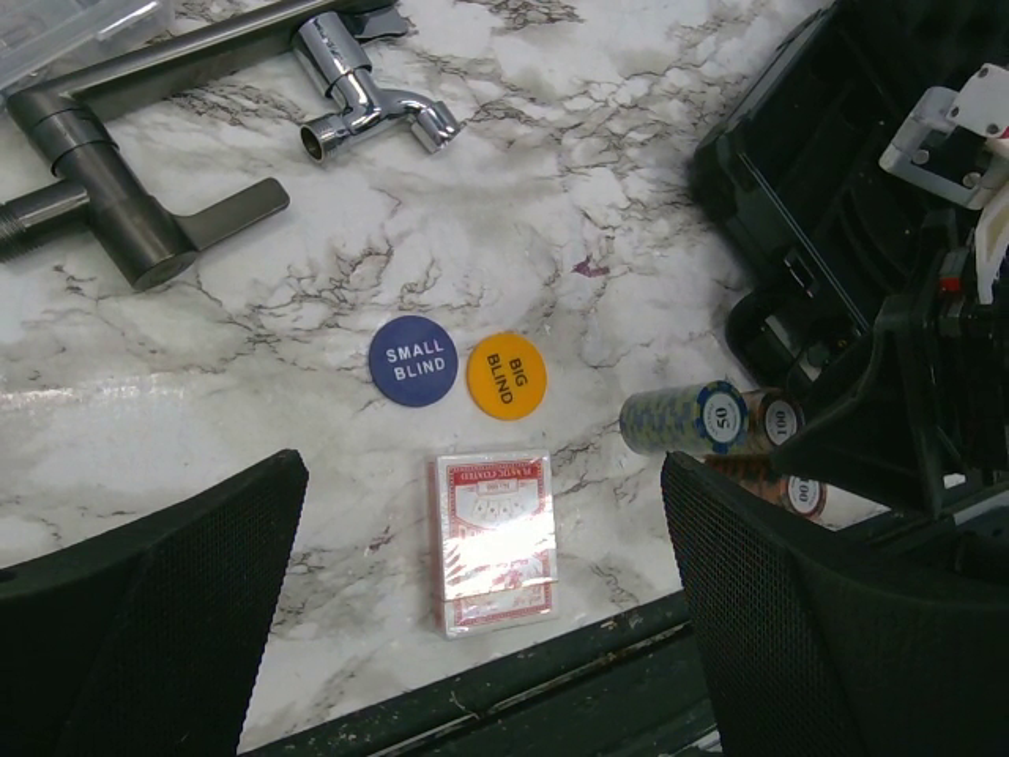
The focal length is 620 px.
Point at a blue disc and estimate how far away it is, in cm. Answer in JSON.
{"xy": [412, 355], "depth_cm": 32.3}
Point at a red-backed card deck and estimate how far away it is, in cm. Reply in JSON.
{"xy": [495, 536], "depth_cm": 31.6}
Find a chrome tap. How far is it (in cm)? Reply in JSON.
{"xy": [327, 48], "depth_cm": 29.7}
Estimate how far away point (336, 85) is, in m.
0.304
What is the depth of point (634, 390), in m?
0.390
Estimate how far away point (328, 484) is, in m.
0.299
